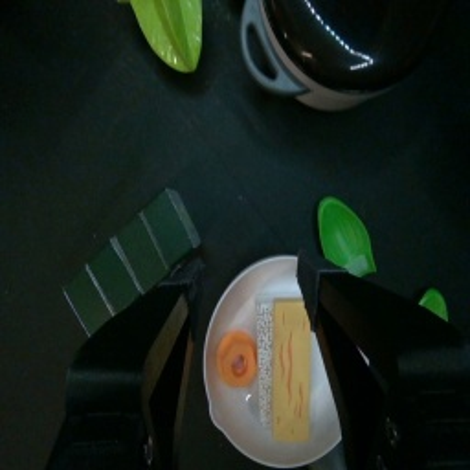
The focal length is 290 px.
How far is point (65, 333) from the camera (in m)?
0.251
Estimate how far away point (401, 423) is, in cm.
6.9
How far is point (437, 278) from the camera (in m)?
0.236
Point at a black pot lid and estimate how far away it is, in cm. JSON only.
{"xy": [340, 44], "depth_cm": 16.6}
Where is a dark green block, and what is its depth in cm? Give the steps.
Pixel: (83, 298)
Edges: (74, 309), (99, 294)
Apparent size = √((99 − 74)² + (309 − 294)²) = 29 px
Physical size ≈ 1.9 cm
Depth = focal length × physical size ÷ apparent size = 290 × 1.9 ÷ 29 = 19.0 cm
